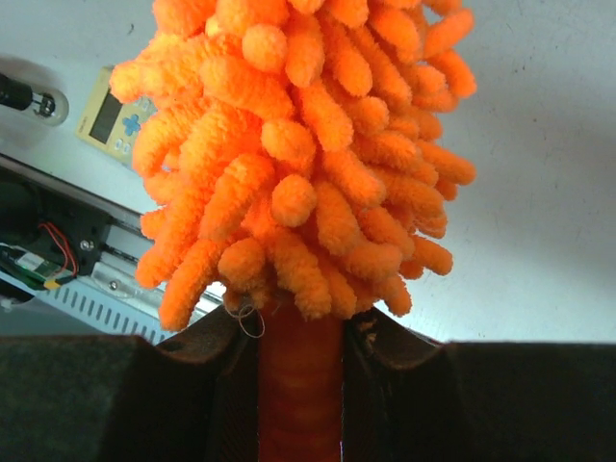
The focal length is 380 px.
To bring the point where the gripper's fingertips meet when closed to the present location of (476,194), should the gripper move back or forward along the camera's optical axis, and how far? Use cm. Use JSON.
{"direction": "forward", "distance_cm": 17.8}

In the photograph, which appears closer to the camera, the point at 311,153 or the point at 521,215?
the point at 311,153

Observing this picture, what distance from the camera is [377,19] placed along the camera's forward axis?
8.9cm

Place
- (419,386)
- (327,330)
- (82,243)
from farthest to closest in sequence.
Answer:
(82,243) > (327,330) > (419,386)

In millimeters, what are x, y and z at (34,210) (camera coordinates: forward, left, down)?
(387, 279, -25)

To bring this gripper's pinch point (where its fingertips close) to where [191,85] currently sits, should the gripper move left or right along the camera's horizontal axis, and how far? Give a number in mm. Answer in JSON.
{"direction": "left", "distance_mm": 23}

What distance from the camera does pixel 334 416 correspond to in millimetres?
106

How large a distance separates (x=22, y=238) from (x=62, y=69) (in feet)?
0.599

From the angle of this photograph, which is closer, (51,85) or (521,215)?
(521,215)

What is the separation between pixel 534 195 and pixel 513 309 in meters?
0.098

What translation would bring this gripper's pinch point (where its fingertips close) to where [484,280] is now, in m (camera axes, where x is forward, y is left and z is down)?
(0.180, -0.156, 0.022)

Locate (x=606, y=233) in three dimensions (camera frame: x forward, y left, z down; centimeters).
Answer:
(31.0, -24.6, -0.1)

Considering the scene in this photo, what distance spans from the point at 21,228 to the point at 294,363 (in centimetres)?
39.9

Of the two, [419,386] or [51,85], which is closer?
[419,386]

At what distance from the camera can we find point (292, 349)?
0.101 meters

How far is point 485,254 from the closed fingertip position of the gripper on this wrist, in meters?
0.237

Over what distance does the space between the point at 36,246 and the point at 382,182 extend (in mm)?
437

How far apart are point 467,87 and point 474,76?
255mm

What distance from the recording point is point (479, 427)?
0.100ft

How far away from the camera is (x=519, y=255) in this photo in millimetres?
323

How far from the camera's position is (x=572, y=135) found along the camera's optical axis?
312 mm

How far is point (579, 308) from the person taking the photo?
315 millimetres

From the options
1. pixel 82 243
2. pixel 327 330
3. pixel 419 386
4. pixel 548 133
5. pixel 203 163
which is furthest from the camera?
pixel 82 243

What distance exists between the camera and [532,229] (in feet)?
1.051

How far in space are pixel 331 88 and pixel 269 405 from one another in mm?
85

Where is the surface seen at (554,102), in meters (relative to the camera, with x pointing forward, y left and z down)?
(0.314, -0.206, -0.110)

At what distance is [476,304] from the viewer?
331 mm
